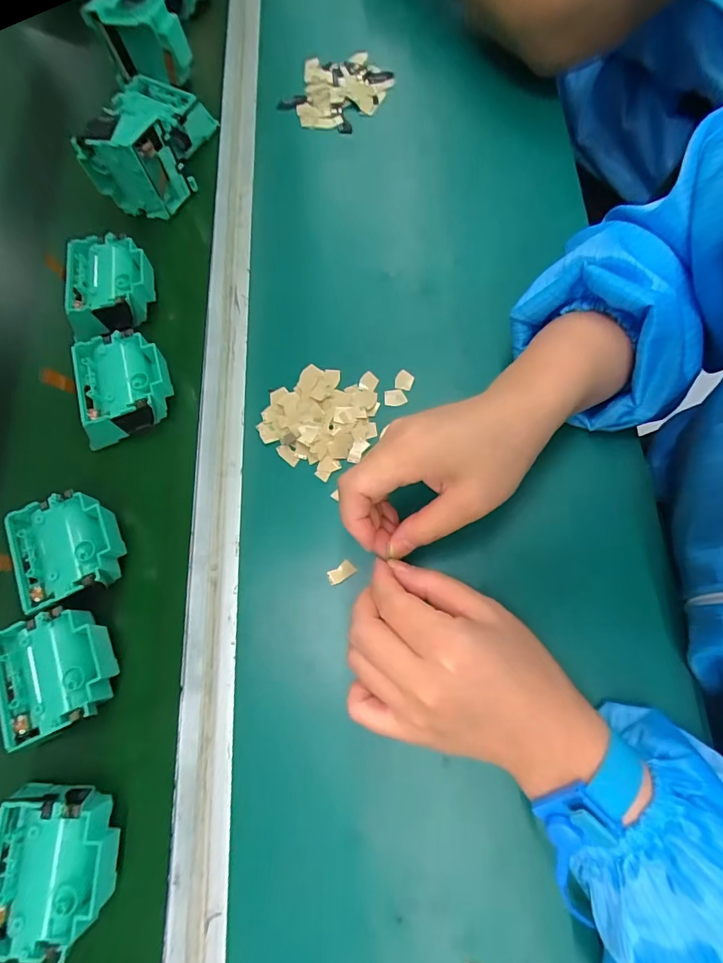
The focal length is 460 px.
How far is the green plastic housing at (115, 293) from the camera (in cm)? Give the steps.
Opposite edges: (109, 233), (109, 334)
Real size ~ 8.5 cm
Size in pixels = 334 - 233 = 101 px
Depth = focal length * real size / size in pixels = 460 * 8.5 / 101 = 38.7 cm
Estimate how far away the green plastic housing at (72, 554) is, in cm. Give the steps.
Opposite edges: (12, 566), (118, 525)
Real size ~ 8.2 cm
Size in pixels = sqrt((118 - 12)**2 + (566 - 525)**2) = 114 px
Depth = focal length * real size / size in pixels = 460 * 8.2 / 114 = 33.1 cm
